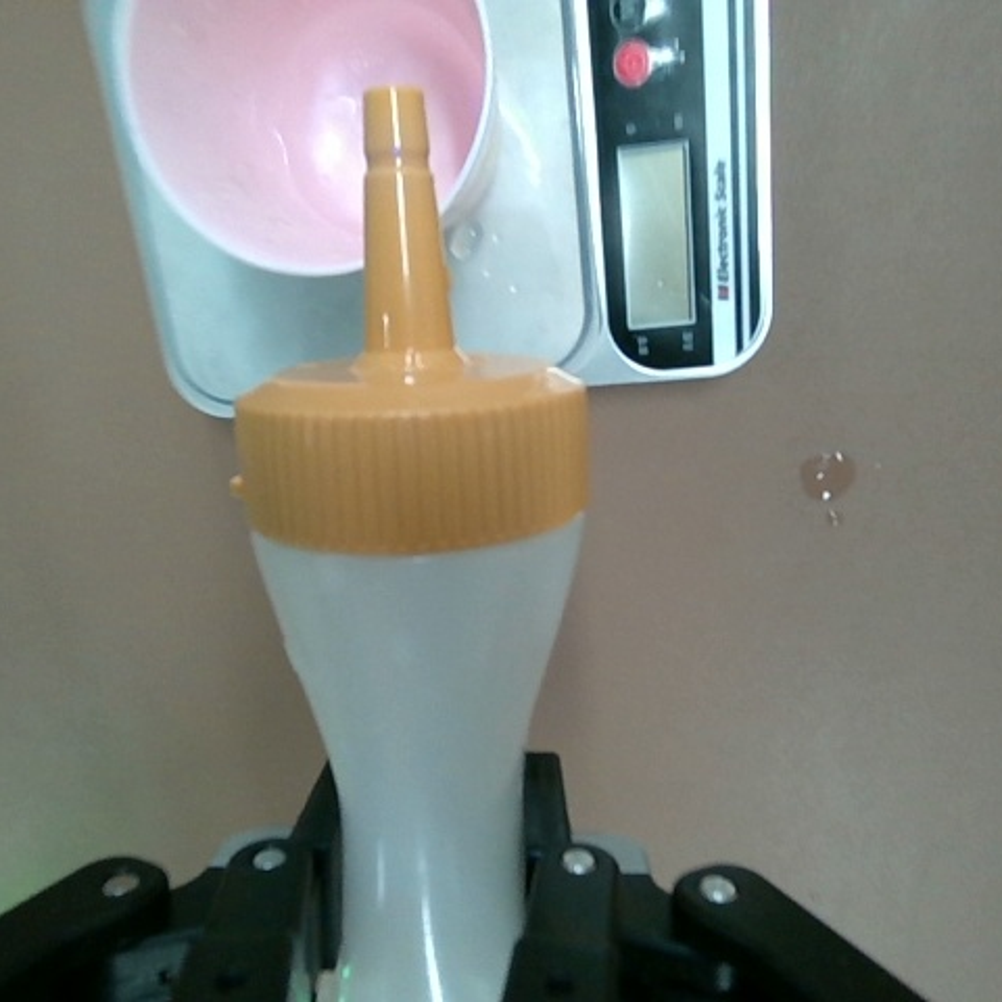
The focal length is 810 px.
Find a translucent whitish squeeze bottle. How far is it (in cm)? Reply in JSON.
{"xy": [416, 479], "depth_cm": 10.1}
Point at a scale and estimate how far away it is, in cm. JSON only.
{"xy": [610, 259], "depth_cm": 25.5}
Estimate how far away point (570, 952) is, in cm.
9.0
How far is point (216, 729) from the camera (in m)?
0.36
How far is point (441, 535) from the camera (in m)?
0.10
